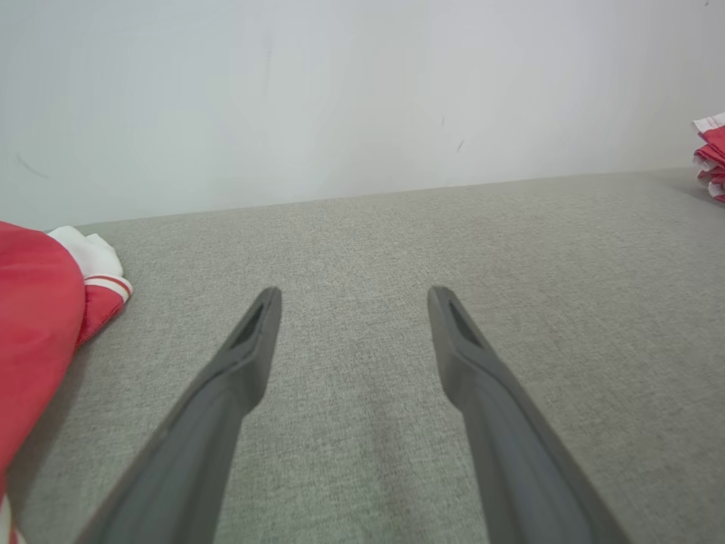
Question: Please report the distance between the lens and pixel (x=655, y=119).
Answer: Approximately 59.2 cm

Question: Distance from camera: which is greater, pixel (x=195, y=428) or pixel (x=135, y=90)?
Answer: Pixel (x=135, y=90)

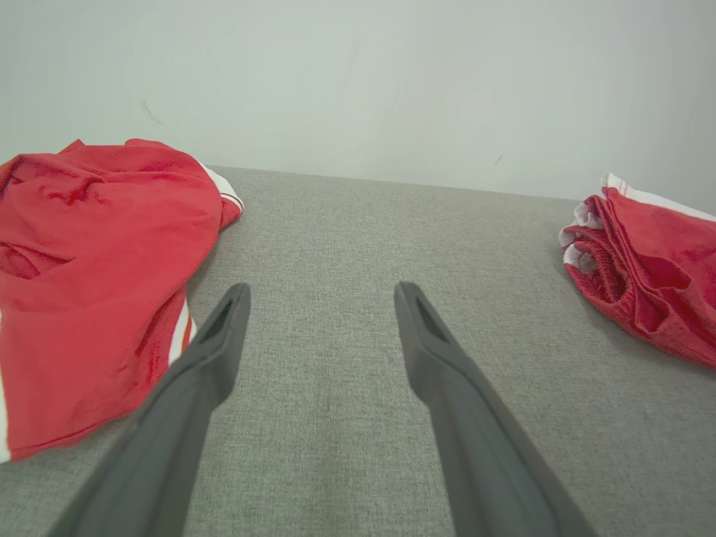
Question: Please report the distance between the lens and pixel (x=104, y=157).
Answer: Approximately 27.6 cm

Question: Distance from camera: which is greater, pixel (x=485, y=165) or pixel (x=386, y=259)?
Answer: Pixel (x=485, y=165)

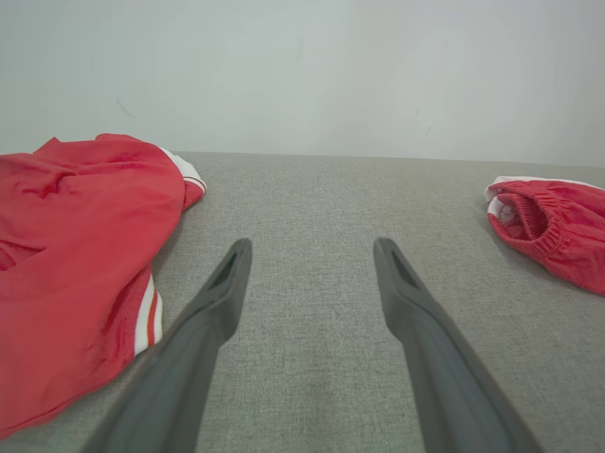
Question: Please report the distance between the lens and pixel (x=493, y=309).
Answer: Approximately 19.9 cm

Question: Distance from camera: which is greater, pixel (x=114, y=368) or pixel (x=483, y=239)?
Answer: Pixel (x=483, y=239)

